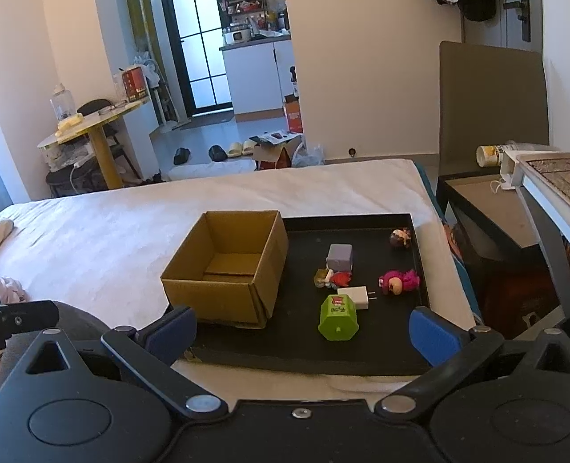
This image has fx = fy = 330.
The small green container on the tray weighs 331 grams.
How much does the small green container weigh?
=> 331 grams
Work out whether the white plug at 357,297 or the spot at 25,166 is the more distant one.
=> The spot at 25,166.
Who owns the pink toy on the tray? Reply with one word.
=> Unknown
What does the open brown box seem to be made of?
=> Cardboard
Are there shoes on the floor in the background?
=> Yes, there are.
I need to know which is nearer the camera, the black tray at 306,349 or the spot at 384,62.
=> The black tray at 306,349.
